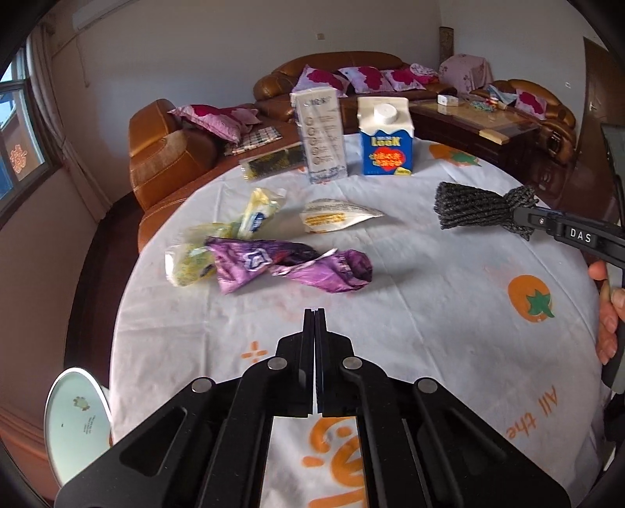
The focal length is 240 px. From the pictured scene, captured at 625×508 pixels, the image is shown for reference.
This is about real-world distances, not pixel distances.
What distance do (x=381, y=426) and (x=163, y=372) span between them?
0.186 metres

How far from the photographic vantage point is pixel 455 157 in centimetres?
32.1

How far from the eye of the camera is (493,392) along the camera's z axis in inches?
4.44

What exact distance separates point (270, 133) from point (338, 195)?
3.885ft

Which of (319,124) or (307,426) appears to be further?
(319,124)

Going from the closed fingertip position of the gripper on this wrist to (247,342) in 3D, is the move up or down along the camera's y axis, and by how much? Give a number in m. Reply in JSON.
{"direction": "down", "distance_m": 0.034}

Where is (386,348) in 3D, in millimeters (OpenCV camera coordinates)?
(53, 66, 160)

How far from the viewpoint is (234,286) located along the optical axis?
0.207 m

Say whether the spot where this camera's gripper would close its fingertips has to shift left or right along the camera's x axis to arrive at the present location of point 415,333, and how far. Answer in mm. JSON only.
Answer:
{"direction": "right", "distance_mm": 77}

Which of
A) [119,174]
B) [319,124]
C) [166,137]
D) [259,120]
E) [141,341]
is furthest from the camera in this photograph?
[119,174]

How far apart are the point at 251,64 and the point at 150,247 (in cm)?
258.2

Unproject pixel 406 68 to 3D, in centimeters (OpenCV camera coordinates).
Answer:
(118.4, -239.5, 219.6)

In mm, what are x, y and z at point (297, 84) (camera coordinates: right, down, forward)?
(-140, -1606, 1823)

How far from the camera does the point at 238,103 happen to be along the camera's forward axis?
208.1 cm

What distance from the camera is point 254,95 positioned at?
6.922 ft

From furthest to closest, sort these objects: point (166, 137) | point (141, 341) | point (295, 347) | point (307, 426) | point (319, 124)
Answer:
point (166, 137) → point (319, 124) → point (141, 341) → point (307, 426) → point (295, 347)

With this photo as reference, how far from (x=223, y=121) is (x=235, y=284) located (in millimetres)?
1329

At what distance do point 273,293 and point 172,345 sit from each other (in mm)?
105

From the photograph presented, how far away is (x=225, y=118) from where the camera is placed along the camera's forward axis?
1191 millimetres

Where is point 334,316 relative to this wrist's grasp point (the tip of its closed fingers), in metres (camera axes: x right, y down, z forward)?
(0.018, 0.012, 0.056)

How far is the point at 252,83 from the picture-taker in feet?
6.605

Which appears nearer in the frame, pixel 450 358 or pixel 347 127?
pixel 450 358

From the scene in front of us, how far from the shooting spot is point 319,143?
29.3 cm

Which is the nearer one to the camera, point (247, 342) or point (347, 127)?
point (247, 342)

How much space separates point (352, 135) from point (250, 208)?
0.304 metres

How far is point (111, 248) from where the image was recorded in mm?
1544

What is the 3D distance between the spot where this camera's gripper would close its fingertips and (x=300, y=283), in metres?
0.085
